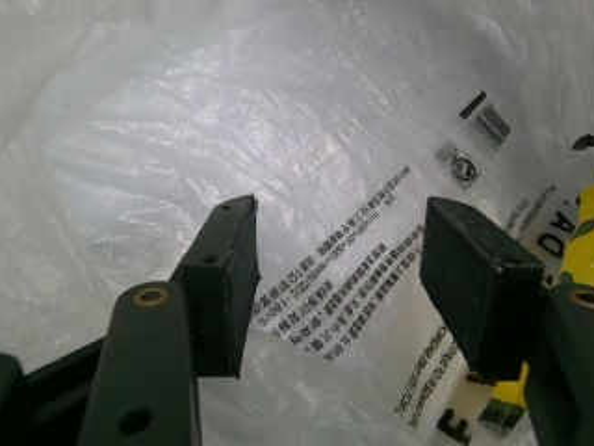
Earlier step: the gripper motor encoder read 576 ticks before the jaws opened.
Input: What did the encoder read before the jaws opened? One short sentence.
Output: The encoder read 576 ticks.
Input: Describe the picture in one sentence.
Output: Two black gripper fingers are open over crinkled, see-through plastic with dark printing, and something yellow shows at the right edge.
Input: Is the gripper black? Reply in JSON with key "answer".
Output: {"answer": "yes"}
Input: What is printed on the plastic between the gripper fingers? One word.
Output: Text
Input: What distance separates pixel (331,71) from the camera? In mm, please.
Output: about 179 mm
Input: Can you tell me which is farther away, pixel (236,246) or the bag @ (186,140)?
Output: the bag @ (186,140)
